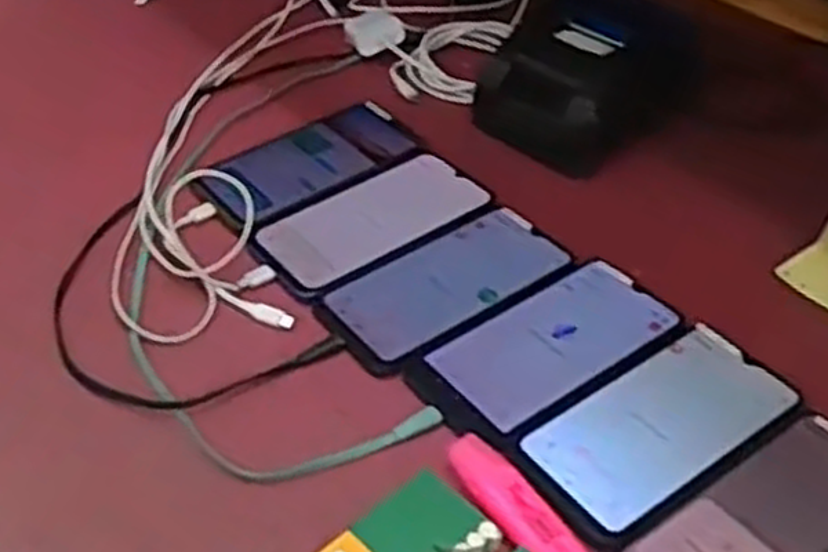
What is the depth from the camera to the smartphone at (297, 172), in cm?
74.4
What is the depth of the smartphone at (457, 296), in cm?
63.9
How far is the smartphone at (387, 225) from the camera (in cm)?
69.1
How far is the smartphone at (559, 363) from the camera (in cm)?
59.5
